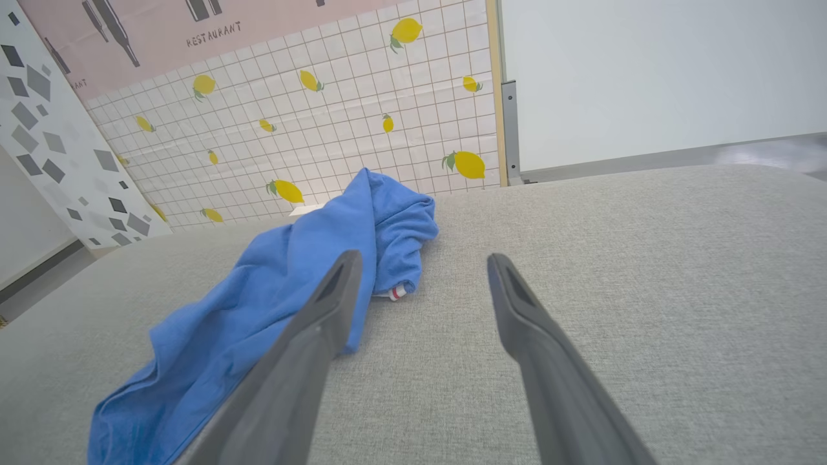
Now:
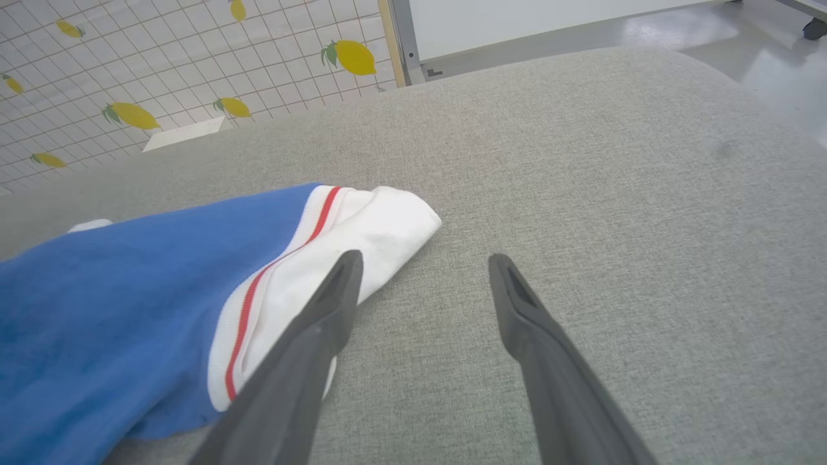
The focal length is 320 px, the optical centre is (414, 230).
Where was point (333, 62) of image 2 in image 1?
[451, 166]
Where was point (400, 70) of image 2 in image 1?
[505, 177]
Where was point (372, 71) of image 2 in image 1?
[481, 176]
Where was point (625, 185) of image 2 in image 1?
[759, 263]
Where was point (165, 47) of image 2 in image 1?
[328, 145]
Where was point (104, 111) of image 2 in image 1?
[268, 185]
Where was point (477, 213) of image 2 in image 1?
[626, 270]
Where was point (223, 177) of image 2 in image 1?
hidden
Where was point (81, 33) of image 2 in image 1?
[273, 129]
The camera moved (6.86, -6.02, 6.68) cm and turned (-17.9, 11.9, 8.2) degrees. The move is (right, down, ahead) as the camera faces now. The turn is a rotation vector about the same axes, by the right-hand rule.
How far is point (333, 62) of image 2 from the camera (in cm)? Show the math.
Match in image 1: (451, 166)
Lens distortion: small
Corrected for the turn = (451, 166) rotated by (17.9, -11.9, -8.2) degrees = (366, 51)
Disparity in x = 366 - 333 = 33 px
Pixels from centre = 366 - 414 = -48 px
Depth = (focal length × move right - pixels from centre × move ahead) / disparity = (320 × 6.86 - (-48) × 6.68) / 33 = (2195.2 - (-320.64)) / 33 = 2515.84 / 33 = 76.2 cm
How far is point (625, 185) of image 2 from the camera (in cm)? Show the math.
Match in image 1: (759, 263)
Lens distortion: too large to triangulate
Depth by eye ≈ 20.5 cm
